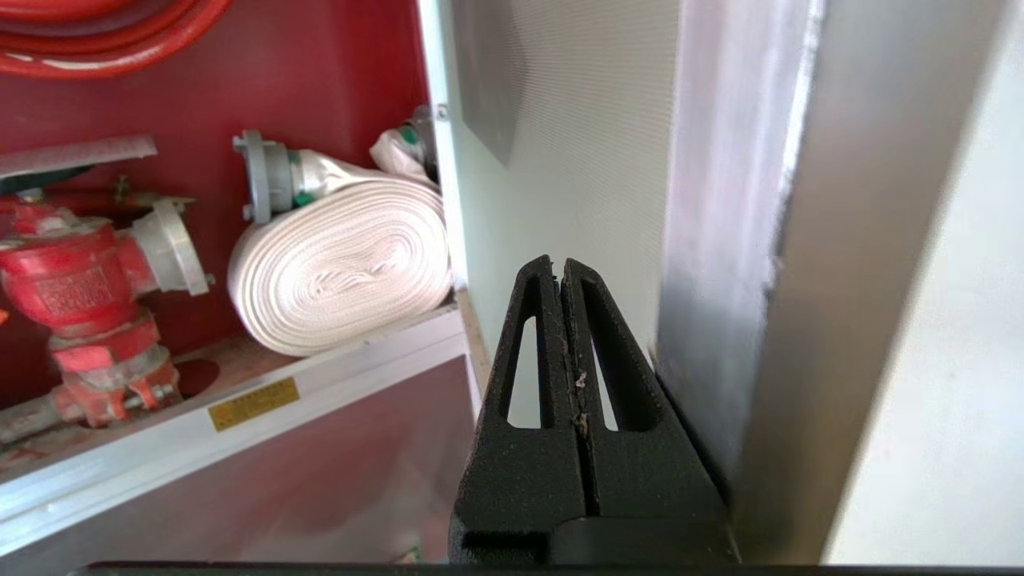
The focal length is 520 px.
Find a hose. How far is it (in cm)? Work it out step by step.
Location: (339, 270)
Edge pixels: (235, 306), (444, 226)
Apparent size = √((444 − 235)² + (306 − 226)²) = 224 px
True size ≈ 26.8 cm
Distance = focal length × true size ÷ apparent size = 520 × 26.8 ÷ 224 = 62.2 cm
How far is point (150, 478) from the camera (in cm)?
55.5
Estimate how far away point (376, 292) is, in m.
0.685
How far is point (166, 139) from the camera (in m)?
0.595
